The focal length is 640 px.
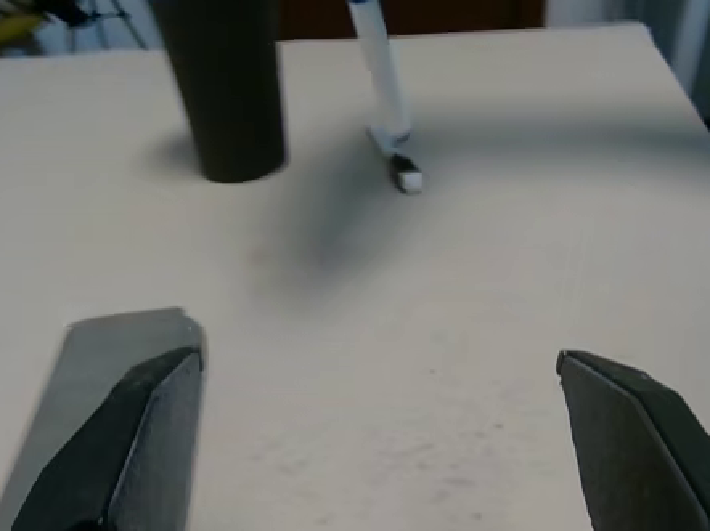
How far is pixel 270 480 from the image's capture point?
206 millimetres

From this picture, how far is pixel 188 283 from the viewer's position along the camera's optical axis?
31.1cm

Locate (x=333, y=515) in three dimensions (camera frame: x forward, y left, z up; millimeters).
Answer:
(193, 7, -79)

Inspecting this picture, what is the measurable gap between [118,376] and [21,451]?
0.131 feet

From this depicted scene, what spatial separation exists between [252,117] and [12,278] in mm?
164

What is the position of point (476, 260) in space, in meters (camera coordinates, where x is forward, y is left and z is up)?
(0.306, -0.058, 0.002)

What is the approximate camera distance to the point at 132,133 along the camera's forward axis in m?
0.491

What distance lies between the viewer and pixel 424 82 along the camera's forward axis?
52.5 centimetres

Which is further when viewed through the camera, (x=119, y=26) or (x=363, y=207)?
(x=119, y=26)

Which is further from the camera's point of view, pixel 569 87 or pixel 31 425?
pixel 569 87

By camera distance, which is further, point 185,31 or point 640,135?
point 640,135

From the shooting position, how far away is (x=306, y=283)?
11.90 inches

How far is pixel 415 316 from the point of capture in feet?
0.896

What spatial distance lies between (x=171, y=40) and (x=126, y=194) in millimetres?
103

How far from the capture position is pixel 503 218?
33.6cm

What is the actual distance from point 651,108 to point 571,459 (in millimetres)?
316

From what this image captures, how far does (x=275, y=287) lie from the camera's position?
0.301 m

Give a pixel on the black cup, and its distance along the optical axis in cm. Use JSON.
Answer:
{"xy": [225, 79], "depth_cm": 36.1}
